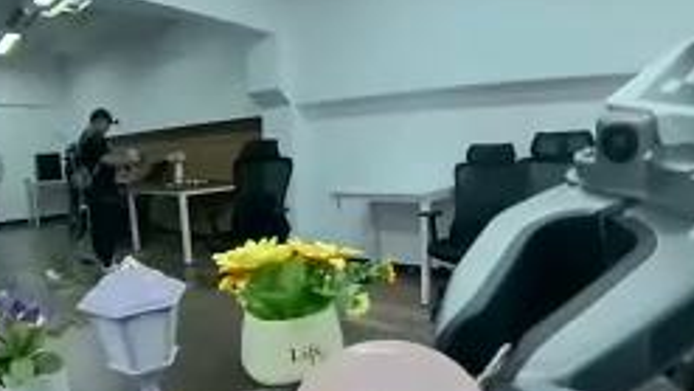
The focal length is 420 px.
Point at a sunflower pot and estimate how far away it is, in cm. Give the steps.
Position in the image: (282, 350)
Opposite edges: (242, 350), (343, 343)
Span in the image = √((343 - 242)² + (350 - 343)²) = 101 px
True span ≈ 11.7 cm
Distance = focal length × true span / span in the image = 420 × 11.7 / 101 = 48.7 cm
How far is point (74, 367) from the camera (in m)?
0.456
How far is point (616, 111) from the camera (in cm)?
18.0
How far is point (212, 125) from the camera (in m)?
4.161
